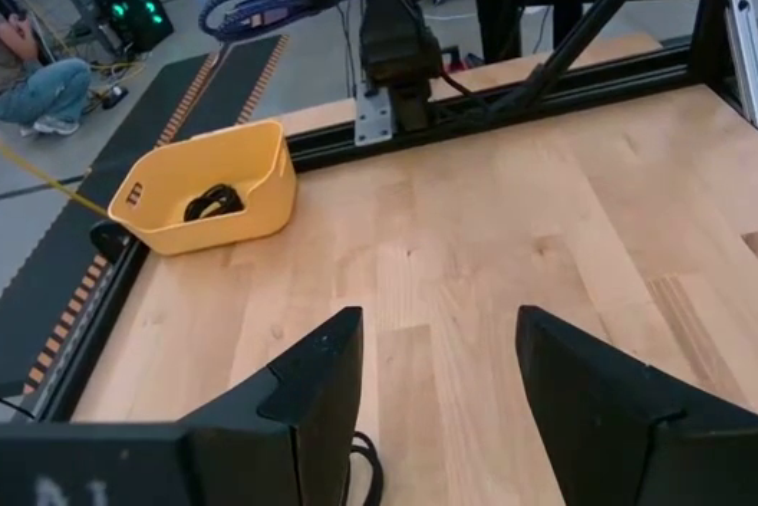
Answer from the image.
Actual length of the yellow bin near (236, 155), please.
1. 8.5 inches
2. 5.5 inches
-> 1.
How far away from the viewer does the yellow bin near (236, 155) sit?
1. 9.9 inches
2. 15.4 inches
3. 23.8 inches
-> 3.
